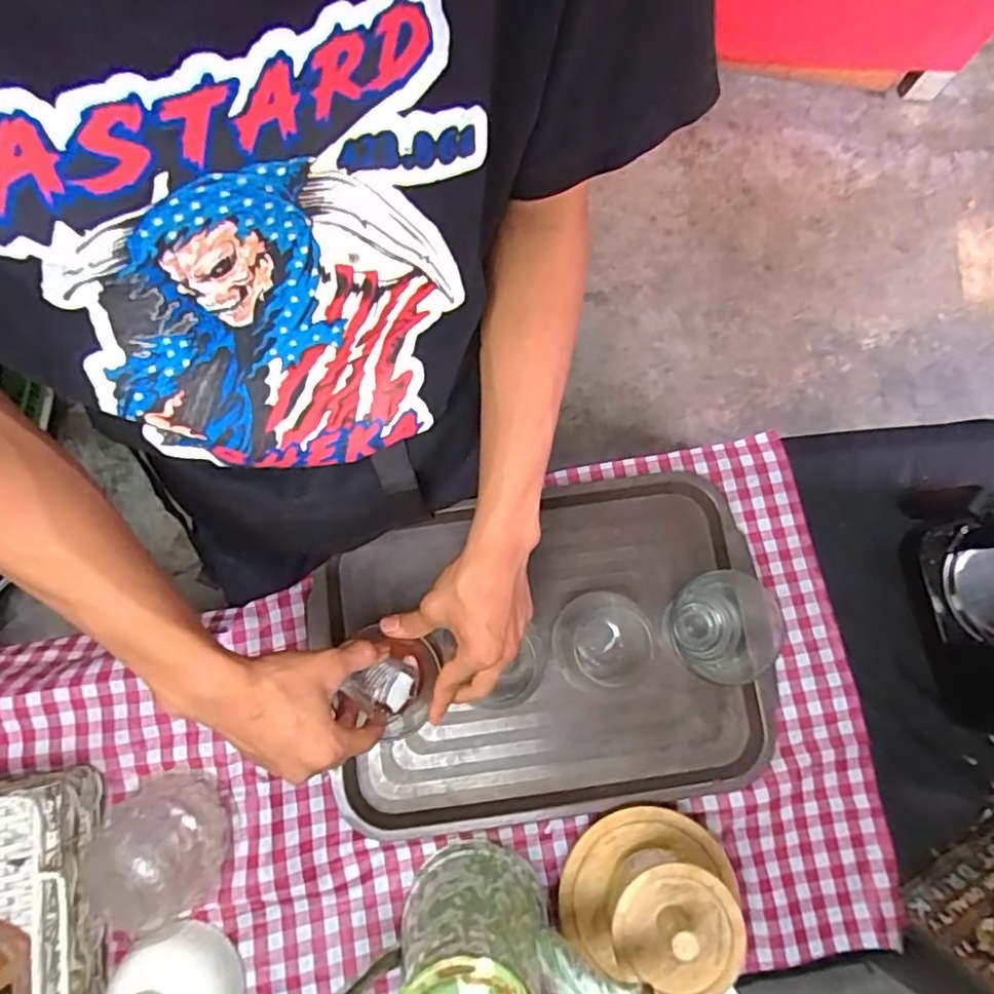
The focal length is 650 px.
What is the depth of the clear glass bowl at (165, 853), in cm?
54.4
